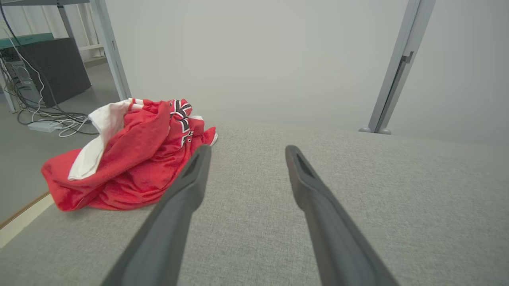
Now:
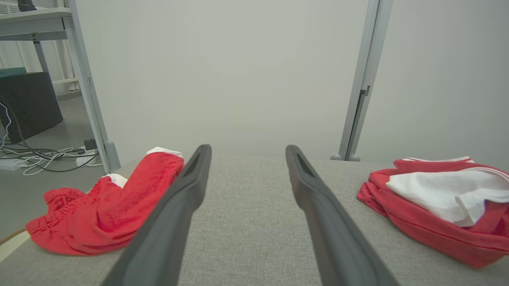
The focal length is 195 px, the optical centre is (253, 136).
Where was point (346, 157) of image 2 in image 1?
[376, 130]
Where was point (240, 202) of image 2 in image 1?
[266, 169]
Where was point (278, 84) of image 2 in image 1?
[307, 47]
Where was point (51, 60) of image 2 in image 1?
[75, 25]
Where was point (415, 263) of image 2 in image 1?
[454, 243]
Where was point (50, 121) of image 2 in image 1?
[79, 87]
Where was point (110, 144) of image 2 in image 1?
hidden
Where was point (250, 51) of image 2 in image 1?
[279, 9]
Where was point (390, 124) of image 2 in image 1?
[431, 96]
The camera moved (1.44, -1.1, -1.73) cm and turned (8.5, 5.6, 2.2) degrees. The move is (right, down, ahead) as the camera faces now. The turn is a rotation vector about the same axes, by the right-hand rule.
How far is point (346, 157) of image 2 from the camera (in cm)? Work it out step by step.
In image 1: (376, 130)
Lens distortion: small
With the camera's turn undone = (376, 130) rotated by (-8.5, -5.6, -2.2) degrees = (352, 154)
Shift in x = 352 - 346 = 6 px, too small to triangulate
Depth: about 76.2 cm
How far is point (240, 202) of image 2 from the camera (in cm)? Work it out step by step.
In image 1: (266, 169)
Lens distortion: small
With the camera's turn undone = (266, 169) rotated by (-8.5, -5.6, -2.2) degrees = (249, 199)
Shift in x = 249 - 240 = 9 px, too small to triangulate
Depth: about 30.9 cm
